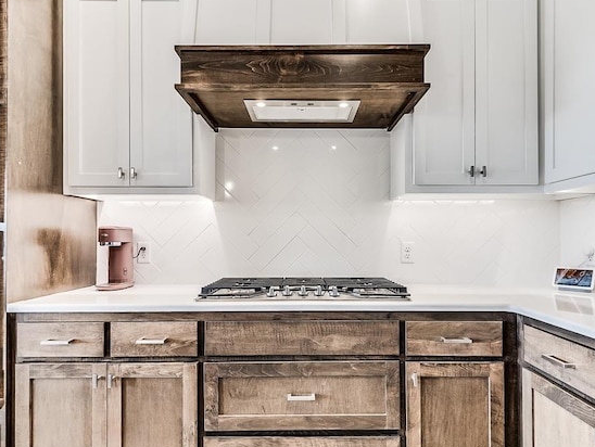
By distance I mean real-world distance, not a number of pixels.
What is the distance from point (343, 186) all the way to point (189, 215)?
2.56 ft

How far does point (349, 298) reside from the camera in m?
1.88

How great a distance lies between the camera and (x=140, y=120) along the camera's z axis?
2134 millimetres

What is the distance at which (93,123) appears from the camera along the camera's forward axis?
2.14 meters

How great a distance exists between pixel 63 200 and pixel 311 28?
1.31 metres

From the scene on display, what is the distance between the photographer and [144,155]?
2.14 metres

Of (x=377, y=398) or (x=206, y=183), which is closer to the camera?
(x=377, y=398)

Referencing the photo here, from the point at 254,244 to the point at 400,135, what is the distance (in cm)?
88

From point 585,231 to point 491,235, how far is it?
412 millimetres

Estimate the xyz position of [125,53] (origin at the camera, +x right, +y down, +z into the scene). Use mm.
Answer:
(-739, -731, 2129)

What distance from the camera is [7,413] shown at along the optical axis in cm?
181

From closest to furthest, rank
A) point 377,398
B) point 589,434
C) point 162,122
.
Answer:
point 589,434
point 377,398
point 162,122

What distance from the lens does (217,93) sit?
1.89 metres

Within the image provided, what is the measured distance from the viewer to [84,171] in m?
2.13

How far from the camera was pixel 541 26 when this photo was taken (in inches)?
81.4

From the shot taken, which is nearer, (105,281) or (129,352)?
(129,352)

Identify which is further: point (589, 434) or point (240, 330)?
point (240, 330)

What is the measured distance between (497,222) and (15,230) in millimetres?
2123

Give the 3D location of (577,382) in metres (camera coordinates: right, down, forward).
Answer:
(0.80, 0.46, 1.40)

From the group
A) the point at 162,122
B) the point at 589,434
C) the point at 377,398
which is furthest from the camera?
the point at 162,122

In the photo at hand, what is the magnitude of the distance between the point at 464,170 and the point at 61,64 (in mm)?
1822

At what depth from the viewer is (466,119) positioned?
2086 millimetres

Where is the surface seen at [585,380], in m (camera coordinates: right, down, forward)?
(0.80, 0.44, 1.35)
